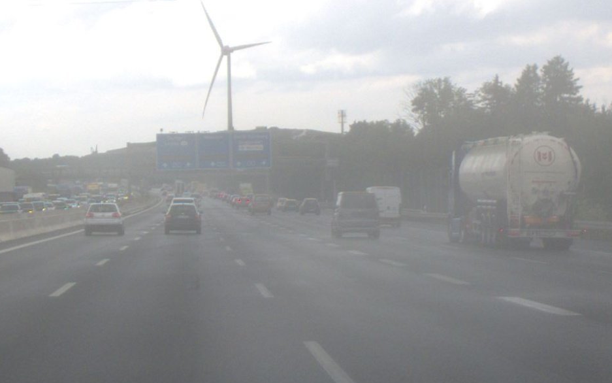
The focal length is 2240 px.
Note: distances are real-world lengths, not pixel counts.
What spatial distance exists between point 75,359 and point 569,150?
51.0 m

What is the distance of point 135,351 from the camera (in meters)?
23.6

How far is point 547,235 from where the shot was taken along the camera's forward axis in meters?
71.8

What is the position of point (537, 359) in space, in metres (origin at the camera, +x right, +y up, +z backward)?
(2.33, -1.68, -22.69)

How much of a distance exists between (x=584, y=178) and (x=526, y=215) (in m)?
3.02

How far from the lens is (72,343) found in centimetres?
2476

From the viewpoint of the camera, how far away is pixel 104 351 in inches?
923

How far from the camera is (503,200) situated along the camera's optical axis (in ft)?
262

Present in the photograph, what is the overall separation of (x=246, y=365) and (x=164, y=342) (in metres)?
3.74

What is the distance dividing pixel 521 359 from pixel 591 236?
4967 centimetres

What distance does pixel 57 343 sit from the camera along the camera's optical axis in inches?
975

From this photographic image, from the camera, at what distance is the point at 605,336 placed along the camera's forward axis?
87.3ft

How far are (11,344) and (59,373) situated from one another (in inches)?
171

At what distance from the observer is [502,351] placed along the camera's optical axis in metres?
24.0

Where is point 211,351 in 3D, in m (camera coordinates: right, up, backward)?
(-1.00, -1.68, -23.67)

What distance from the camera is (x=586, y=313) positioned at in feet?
105

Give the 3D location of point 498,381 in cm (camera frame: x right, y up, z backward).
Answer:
(169, -165, -1968)
